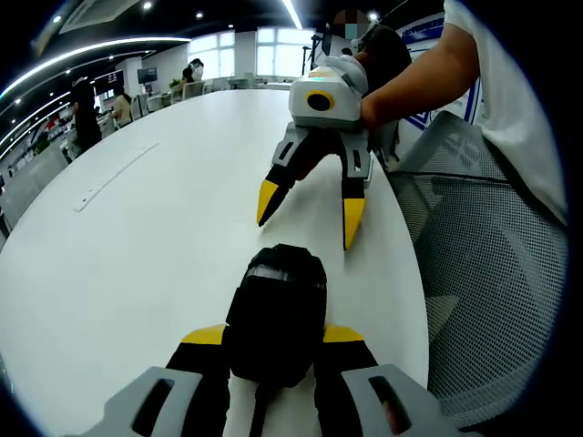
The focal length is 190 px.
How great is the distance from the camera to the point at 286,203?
25.2cm

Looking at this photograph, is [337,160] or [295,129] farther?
[337,160]

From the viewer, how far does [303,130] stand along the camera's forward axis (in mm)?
206

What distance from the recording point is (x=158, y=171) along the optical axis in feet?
1.008

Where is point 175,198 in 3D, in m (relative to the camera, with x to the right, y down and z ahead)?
(-0.158, -0.049, 0.253)

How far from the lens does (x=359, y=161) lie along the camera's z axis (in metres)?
0.191

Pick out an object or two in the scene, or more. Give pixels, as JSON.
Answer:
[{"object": "grey mesh chair", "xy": [492, 247]}]

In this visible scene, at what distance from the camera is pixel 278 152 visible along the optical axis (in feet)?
0.704

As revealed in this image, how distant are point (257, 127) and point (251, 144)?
135 mm

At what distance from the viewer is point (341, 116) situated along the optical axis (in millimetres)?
153

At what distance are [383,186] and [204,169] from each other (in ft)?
1.038

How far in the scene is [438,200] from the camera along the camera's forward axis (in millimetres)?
229

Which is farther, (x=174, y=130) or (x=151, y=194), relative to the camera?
(x=174, y=130)

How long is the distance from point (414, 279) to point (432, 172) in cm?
20.6

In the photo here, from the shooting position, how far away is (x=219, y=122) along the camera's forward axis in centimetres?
51.8

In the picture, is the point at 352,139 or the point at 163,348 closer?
the point at 163,348

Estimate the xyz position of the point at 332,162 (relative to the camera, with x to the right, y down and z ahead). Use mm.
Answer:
(97, -131, 344)

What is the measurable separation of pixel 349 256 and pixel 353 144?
0.125 metres
